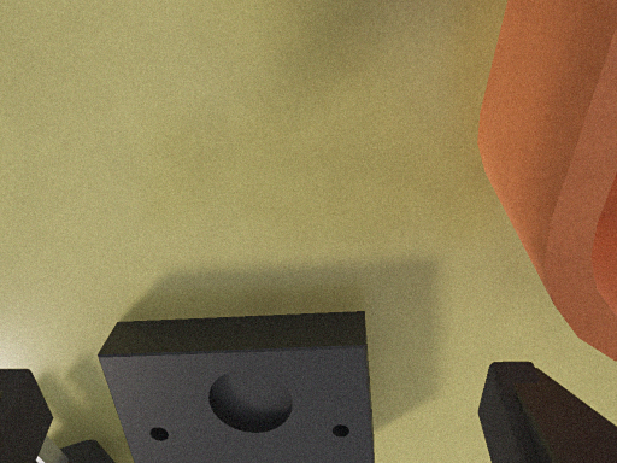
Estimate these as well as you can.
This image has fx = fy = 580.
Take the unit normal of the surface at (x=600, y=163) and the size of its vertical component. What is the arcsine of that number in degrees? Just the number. 90
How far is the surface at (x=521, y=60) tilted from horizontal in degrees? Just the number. 90
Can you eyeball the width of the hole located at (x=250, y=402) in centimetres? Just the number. 2
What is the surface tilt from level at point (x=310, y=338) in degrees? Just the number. 90
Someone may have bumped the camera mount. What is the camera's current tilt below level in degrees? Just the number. 62
